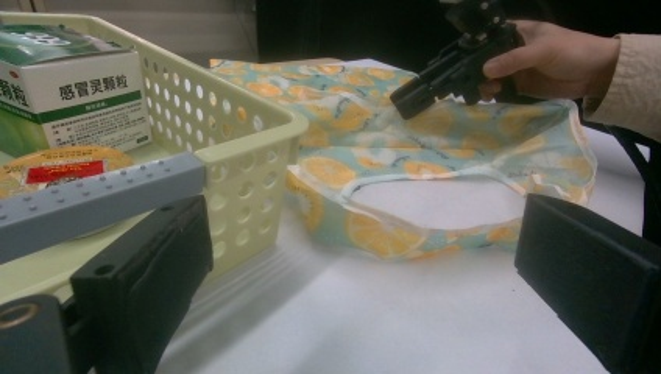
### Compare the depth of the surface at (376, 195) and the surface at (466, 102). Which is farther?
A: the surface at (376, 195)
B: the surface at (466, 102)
B

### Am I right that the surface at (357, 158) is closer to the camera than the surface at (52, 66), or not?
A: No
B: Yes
A

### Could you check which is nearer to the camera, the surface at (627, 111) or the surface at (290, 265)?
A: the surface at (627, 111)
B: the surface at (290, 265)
B

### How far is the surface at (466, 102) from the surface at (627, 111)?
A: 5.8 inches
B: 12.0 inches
A

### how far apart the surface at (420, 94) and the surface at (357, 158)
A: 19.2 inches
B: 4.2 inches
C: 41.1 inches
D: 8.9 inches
B

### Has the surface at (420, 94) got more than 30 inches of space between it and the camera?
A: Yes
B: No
B

